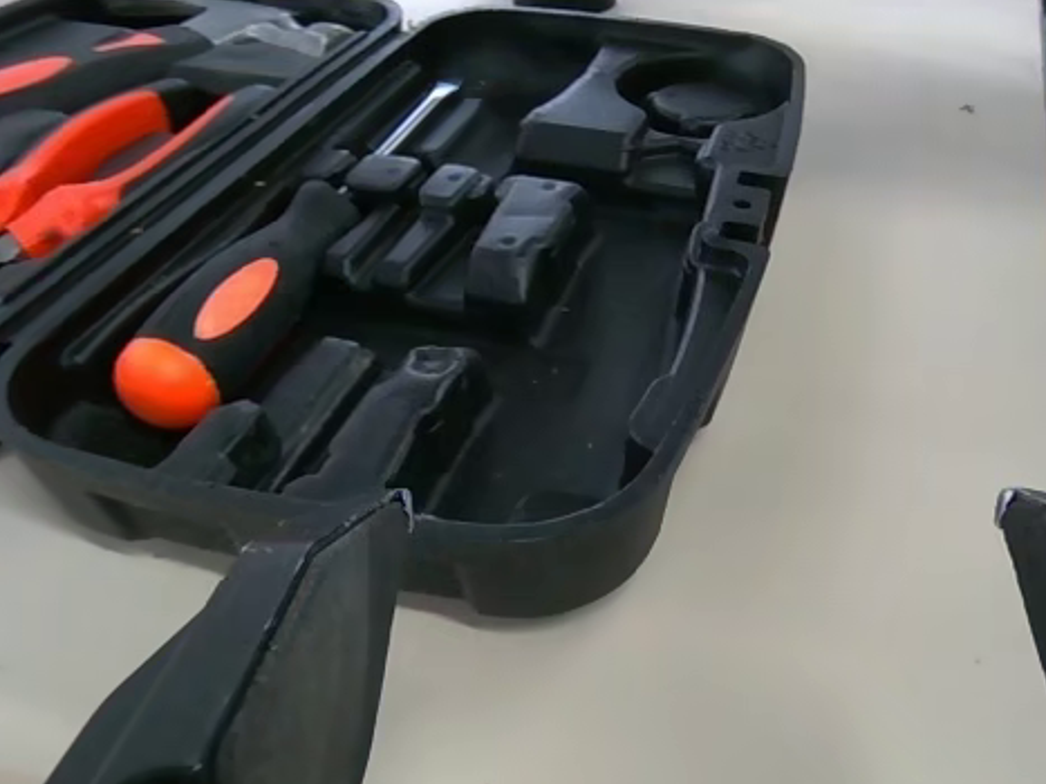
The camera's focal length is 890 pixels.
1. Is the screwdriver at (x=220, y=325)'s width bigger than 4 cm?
no
